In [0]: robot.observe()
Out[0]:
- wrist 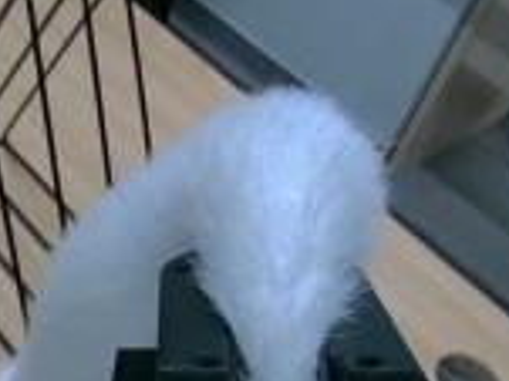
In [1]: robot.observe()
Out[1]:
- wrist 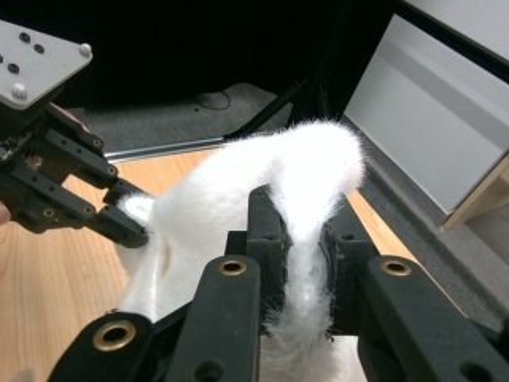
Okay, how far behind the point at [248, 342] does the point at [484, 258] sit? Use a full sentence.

Depth-wise, the point at [484, 258] exceeds the point at [248, 342] by 4.3 ft.

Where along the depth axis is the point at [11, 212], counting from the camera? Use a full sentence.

The point at [11, 212] lies at roughly 0.6 ft from the camera.

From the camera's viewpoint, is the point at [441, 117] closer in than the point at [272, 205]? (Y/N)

N

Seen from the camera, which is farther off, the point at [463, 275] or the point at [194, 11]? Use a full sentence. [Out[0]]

Ranking the point at [463, 275] and the point at [194, 11] by depth, the farther comes out as the point at [194, 11].

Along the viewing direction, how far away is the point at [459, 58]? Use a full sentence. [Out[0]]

In camera coordinates, the point at [459, 58] has a depth of 5.1 ft.

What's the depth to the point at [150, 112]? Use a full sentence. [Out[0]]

In camera coordinates, the point at [150, 112] has a depth of 2.0 ft.

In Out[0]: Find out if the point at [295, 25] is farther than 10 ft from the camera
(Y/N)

N

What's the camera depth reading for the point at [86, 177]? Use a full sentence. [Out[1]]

Looking through the camera, the point at [86, 177] is about 0.8 ft away.

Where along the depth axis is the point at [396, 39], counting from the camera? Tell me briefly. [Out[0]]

The depth of the point at [396, 39] is 5.3 ft.

